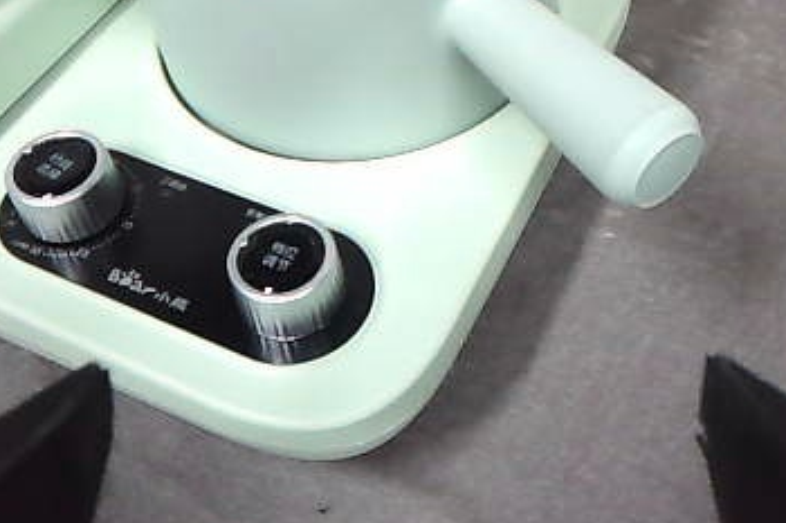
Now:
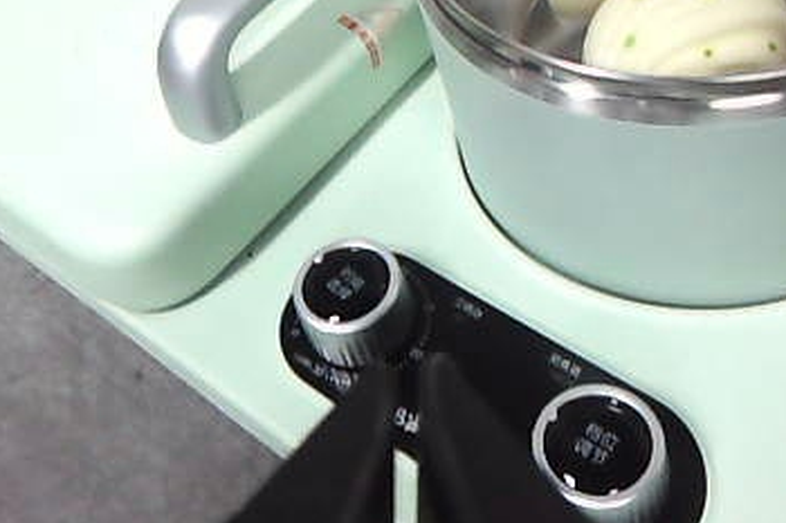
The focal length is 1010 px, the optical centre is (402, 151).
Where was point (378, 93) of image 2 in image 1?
[81, 18]
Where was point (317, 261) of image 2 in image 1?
[27, 152]
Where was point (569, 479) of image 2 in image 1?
[259, 287]
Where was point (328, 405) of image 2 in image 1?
[47, 277]
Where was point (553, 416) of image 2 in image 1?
[244, 242]
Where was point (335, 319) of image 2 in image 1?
[48, 196]
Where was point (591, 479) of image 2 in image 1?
[277, 282]
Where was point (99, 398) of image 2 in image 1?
out of view
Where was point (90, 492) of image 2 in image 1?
out of view
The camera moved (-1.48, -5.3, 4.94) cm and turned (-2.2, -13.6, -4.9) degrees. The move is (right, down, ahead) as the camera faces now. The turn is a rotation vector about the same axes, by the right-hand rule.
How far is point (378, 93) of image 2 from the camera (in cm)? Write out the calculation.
Match in image 1: (81, 18)
Lens distortion: small
Without the rotation = (81, 18) rotated by (2.2, 13.6, 4.9) degrees = (343, -31)
Disparity in y = -31 - 93 = -124 px
Pixels from centre = -31 - 151 = -182 px
Depth = (focal length * move down - pixels from centre * move ahead) / disparity = (1010 * (-5.3) - (-182) * 4.94) / (-124) = (-5353 - (-899.08)) / (-124) = -4453.92 / (-124) = 35.9 cm
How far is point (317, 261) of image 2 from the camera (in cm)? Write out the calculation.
Match in image 1: (27, 152)
Lens distortion: small
Without the rotation = (27, 152) rotated by (2.2, 13.6, 4.9) degrees = (284, 94)
Disparity in y = 94 - 261 = -167 px
Pixels from centre = 94 - 151 = -57 px
Depth = (focal length * move down - pixels from centre * move ahead) / disparity = (1010 * (-5.3) - (-57) * 4.94) / (-167) = (-5353 - (-281.58)) / (-167) = -5071.42 / (-167) = 30.4 cm
